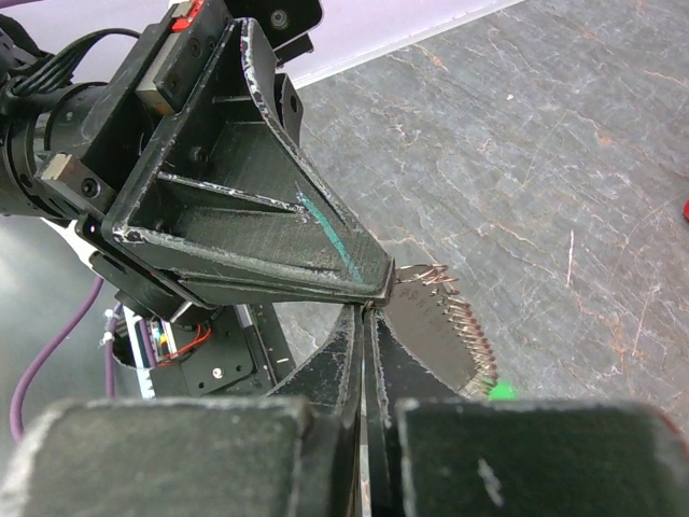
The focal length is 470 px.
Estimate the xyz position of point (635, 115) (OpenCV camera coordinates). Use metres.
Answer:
(0.359, -0.176, 0.549)

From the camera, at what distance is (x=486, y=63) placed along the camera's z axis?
2.017 ft

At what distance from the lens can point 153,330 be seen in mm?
512

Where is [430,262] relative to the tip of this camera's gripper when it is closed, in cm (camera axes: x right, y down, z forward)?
(8.8, -1.4, 35.4)

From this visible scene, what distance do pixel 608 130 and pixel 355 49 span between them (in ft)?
1.18

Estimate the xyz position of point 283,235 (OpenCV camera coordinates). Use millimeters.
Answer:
(-18, -7, 143)

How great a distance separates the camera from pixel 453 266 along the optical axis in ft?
1.63

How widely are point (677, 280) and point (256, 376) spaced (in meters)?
0.44

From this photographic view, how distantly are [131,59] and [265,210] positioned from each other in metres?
0.07

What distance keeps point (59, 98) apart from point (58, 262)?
448 mm

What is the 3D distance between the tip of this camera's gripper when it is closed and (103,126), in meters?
0.10

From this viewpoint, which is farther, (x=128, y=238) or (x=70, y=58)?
(x=70, y=58)

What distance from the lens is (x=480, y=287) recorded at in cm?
48.4

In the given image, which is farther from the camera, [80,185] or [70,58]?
[70,58]

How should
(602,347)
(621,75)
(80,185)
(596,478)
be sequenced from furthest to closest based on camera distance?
(621,75), (602,347), (80,185), (596,478)

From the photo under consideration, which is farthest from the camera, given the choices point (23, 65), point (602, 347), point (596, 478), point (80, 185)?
point (602, 347)

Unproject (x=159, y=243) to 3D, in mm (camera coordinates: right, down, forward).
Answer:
(-54, -4, 139)

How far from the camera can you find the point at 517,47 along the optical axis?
0.62 meters

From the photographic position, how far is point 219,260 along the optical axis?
0.14 metres

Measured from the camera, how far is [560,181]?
52.4cm

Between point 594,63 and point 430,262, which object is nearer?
point 430,262

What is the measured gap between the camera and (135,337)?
1.677 ft

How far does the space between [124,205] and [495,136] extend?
50.6 cm

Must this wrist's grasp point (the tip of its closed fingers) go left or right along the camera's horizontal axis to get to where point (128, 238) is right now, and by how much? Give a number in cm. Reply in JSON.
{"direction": "left", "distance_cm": 7.0}

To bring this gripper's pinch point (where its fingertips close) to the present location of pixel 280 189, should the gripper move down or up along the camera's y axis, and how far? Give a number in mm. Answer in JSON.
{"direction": "up", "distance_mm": 40}

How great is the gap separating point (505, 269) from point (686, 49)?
411 mm

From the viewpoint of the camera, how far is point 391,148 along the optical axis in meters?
0.57
